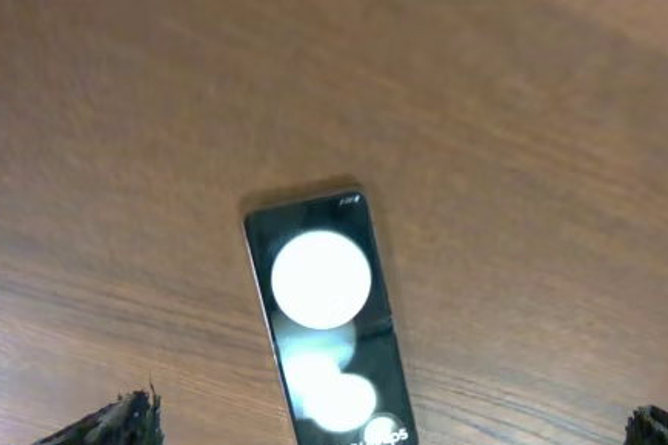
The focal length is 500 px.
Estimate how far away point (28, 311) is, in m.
0.287
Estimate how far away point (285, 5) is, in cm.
30.5
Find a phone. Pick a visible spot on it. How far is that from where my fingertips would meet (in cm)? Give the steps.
Where the fingertips would meet: at (397, 431), depth ≈ 9.5 cm
Phone: at (311, 236), depth ≈ 30.8 cm
Ahead = object depth − fingertip depth = 30.8 − 9.5 = 21.3 cm
Right of the fingertips ≈ -5.5 cm
Down from the fingertips ≈ -4.5 cm
Straight-line distance = √(ahead² + right² + down²) = √(21.3² + (-5.5)² + (-4.5)²) = 22.5 cm
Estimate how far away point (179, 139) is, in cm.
29.7
